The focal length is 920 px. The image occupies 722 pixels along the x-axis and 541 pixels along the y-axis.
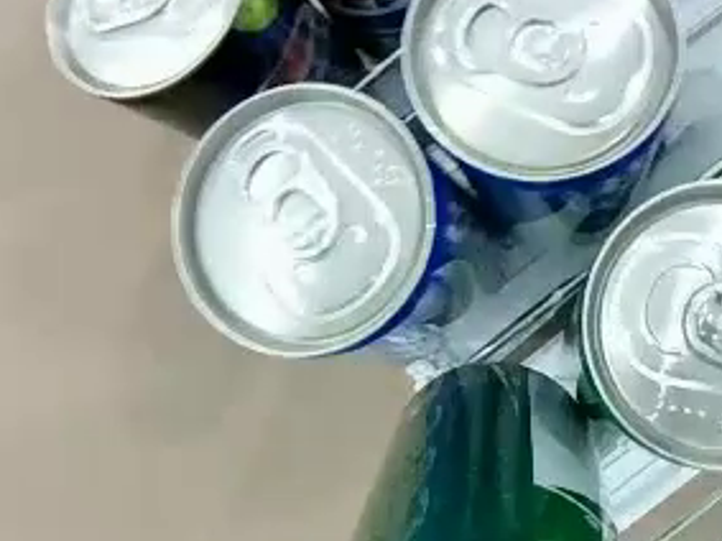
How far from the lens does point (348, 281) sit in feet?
0.558

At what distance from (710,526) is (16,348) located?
270 millimetres

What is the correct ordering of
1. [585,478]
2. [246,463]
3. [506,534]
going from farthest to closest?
[246,463] → [585,478] → [506,534]

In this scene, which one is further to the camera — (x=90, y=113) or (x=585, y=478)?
(x=90, y=113)

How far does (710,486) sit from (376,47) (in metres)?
0.176

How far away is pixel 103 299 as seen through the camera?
0.342m

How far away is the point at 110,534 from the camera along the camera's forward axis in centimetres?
33.6

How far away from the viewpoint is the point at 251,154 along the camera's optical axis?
0.581ft

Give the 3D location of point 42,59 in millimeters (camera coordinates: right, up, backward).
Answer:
(-131, 88, -356)

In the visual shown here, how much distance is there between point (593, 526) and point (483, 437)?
0.029 m

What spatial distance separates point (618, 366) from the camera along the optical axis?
15.4 centimetres

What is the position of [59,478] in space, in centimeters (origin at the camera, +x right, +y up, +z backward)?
(-12.0, -7.9, -34.3)

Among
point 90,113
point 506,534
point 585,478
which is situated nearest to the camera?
point 506,534

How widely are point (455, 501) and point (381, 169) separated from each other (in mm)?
67

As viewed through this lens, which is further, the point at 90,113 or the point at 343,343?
the point at 90,113

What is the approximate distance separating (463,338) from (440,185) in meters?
0.132

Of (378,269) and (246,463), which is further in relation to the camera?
(246,463)

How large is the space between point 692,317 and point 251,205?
85mm

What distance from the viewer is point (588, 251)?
29.2 cm

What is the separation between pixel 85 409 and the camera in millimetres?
341

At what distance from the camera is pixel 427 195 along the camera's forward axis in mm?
166

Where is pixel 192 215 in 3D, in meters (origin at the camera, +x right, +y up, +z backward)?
(-0.033, 0.011, -0.180)

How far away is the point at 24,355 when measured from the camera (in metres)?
0.350
